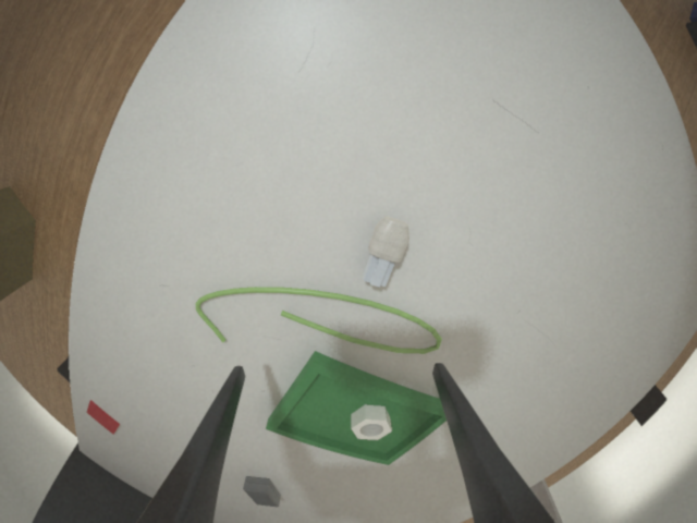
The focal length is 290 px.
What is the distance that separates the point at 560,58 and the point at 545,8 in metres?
0.03

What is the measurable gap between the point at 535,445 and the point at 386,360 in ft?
0.81

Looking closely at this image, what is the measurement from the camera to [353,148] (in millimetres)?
129

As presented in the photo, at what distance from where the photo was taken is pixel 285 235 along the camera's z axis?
14.6 cm

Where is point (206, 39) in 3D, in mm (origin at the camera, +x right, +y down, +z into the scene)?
(-71, -111, 105)

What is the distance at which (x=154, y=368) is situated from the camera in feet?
0.61

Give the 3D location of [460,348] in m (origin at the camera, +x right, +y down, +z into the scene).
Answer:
(0.073, 0.056, 0.175)

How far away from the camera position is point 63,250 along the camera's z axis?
3.772 feet

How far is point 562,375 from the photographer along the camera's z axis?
193mm

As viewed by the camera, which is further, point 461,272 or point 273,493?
point 273,493

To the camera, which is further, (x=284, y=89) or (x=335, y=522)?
(x=335, y=522)

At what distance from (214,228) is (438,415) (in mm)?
199

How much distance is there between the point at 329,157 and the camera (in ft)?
0.43

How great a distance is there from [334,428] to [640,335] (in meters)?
0.31

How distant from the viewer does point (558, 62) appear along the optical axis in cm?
10.5

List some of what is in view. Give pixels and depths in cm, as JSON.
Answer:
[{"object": "tray", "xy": [340, 401], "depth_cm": 18.9}, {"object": "nut", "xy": [370, 416], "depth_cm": 18.0}, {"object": "tile", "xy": [102, 417], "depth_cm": 22.5}, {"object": "block", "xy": [261, 491], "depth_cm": 23.2}]

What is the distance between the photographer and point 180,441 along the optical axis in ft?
0.75
